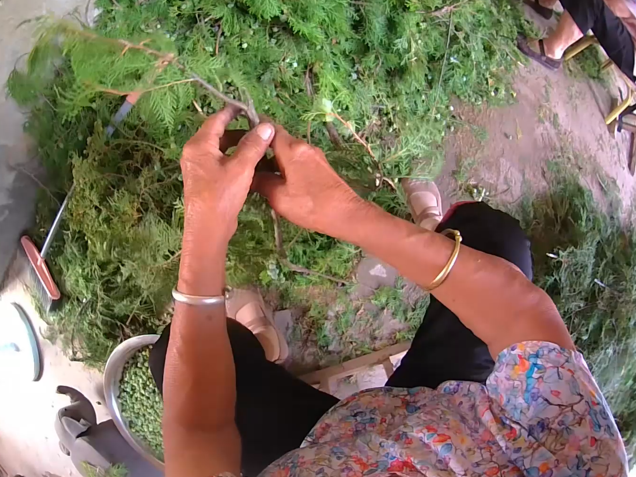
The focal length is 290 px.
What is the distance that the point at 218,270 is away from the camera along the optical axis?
0.793ft

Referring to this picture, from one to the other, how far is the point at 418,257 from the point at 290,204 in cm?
11.7

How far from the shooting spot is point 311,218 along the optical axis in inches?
9.47

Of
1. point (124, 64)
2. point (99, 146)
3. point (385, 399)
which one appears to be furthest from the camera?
point (99, 146)

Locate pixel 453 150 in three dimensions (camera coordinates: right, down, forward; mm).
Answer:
(384, -238, 718)

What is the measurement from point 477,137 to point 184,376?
2.843ft

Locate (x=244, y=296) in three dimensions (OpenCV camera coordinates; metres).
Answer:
(-0.175, 0.141, 0.679)

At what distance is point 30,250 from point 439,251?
3.938 feet

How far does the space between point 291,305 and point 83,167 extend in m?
0.602

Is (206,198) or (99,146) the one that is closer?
(206,198)

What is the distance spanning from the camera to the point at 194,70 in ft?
0.779

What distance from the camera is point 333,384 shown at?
68.9cm

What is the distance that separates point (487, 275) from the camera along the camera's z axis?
0.220m

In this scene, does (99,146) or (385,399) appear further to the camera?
(99,146)

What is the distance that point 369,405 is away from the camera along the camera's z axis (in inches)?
12.94

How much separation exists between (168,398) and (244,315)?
17.65 inches

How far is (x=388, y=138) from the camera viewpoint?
713 mm

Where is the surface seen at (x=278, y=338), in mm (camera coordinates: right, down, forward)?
(-86, 232, 640)

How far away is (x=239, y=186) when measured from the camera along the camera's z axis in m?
0.234

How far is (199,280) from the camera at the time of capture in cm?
23.1

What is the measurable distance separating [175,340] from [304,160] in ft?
0.647

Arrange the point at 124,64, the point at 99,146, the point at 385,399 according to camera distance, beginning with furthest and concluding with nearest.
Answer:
the point at 99,146 → the point at 385,399 → the point at 124,64
